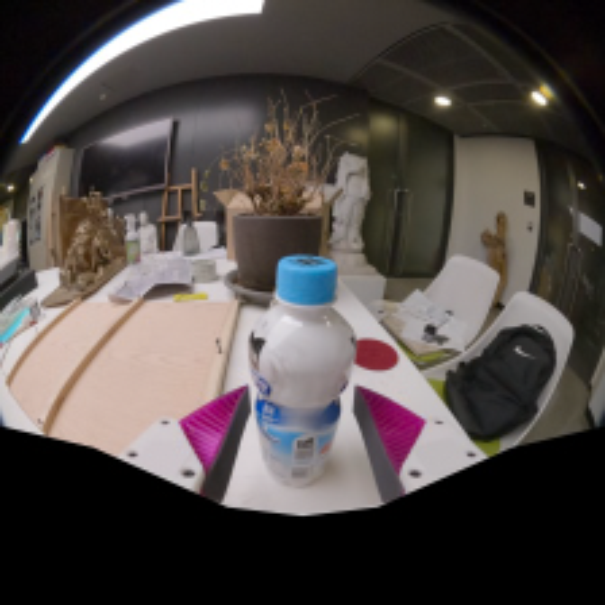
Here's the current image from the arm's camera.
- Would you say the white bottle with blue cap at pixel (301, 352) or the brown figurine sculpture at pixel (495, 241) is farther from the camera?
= brown figurine sculpture
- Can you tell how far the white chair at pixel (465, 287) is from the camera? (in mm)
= 1016
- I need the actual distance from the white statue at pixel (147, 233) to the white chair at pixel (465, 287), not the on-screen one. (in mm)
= 2743
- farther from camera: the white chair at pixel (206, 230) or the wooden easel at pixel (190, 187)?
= wooden easel
